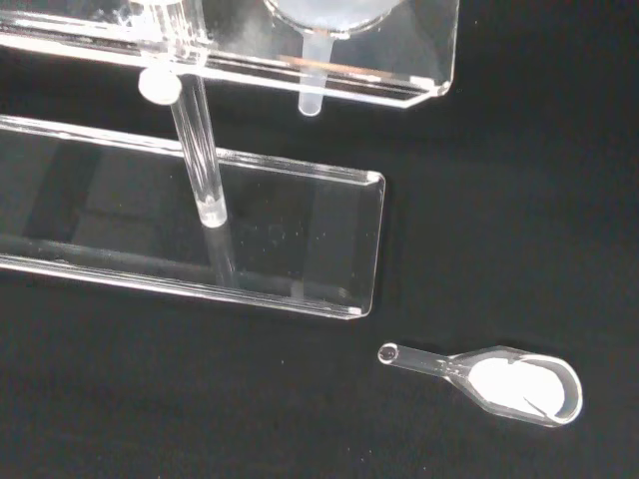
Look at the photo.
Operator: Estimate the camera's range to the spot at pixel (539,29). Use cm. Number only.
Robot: 45.2
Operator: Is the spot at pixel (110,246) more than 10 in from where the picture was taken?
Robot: yes
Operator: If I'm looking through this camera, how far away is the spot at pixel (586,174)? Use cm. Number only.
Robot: 39.8
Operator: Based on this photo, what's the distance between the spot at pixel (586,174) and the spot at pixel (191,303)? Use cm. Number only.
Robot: 26.2
